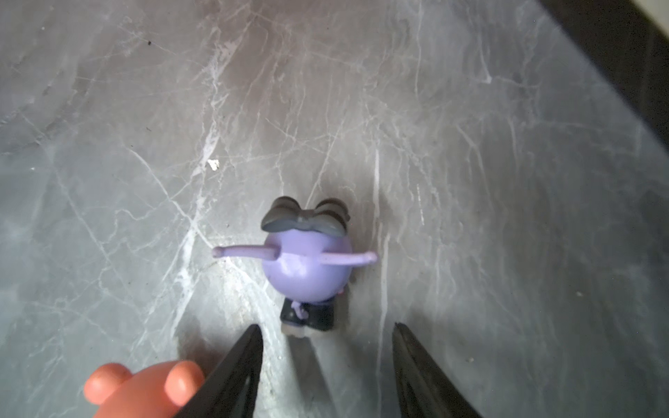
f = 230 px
Input: Need depth of pixel (509, 82) from the camera. Give it in mm. Digits only.
Output: 119
Input: What's the range from the camera to pixel (527, 150) (mm)? Digits only.
Output: 112
Input: Depth estimate for pixel (251, 87), please. Give it in mm. Digits only.
Output: 140
Input: Give me the range from the camera to pixel (411, 159). Give it in mm. Digits only.
Output: 119
Input: Does pixel (147, 91) appear deeper in the image than pixel (496, 126)? Reply YES or NO.
Output: YES
